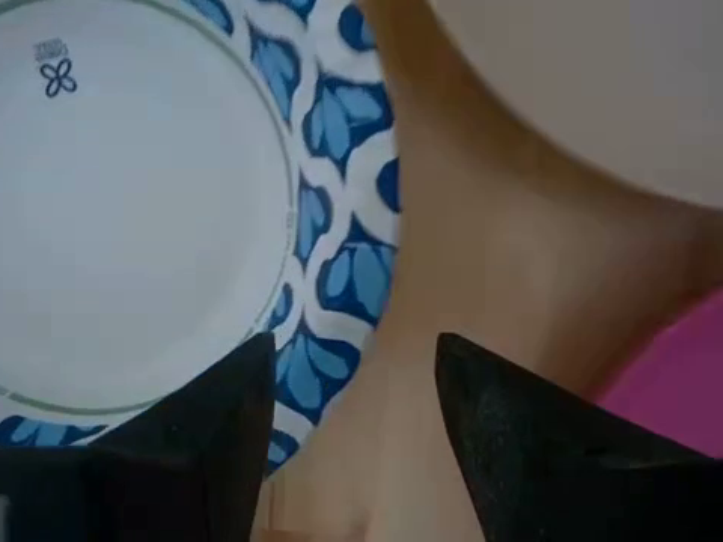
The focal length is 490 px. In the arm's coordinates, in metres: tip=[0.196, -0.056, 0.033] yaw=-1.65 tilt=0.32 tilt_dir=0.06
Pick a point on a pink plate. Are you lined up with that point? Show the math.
Pink plate: pixel (722, 362)
Where the gripper would land: (361, 345)
Error right in the picture ≈ 0.109 m
Error up in the picture ≈ -0.007 m
Picture right, in the arm's axes = (cos(yaw), sin(yaw)) = (cos(-1.65), sin(-1.65)) = (-0.079, -0.997)
Picture up, in the arm's axes = (-sin(yaw), cos(yaw)) = (0.997, -0.079)
Move = error right · picture right + error up · picture up = 0.109 · (-0.079, -0.997) + (-0.007) · (0.997, -0.079) = (-0.016, -0.108) m
Target = tip + move = (0.196, -0.056) + (-0.016, -0.108) = (0.180, -0.164) m
Distance to move = √((-0.016)² + (-0.108)²) = 0.109 m
Lined up (within 0.02 m)? 0.109 ≥ 0.02, so no
